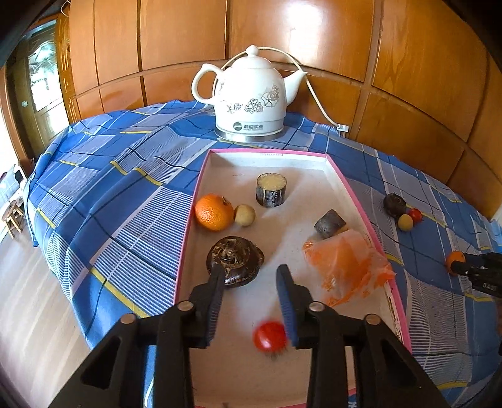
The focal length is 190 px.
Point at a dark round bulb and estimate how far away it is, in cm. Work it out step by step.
Position in the image: (235, 260)
Edge pixels: (213, 245), (255, 276)
Size in pixels = √((255 − 213)² + (276 − 245)²) = 52 px
Real size ≈ 4.6 cm
Depth = focal length × real size ÷ size in pixels = 190 × 4.6 ÷ 52 = 16.8 cm
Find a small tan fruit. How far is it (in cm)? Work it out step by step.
Position in the image: (245, 215)
Edge pixels: (245, 204), (245, 227)
Size in pixels = 227 − 204 = 23 px
Real size ≈ 2.4 cm
Depth = focal length × real size ÷ size in pixels = 190 × 2.4 ÷ 23 = 19.8 cm
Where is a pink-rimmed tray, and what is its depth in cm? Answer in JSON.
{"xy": [308, 185], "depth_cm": 26.5}
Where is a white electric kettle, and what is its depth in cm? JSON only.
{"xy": [251, 97], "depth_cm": 29.4}
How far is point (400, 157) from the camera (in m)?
0.41
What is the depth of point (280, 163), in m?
0.29
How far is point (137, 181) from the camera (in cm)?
25.1
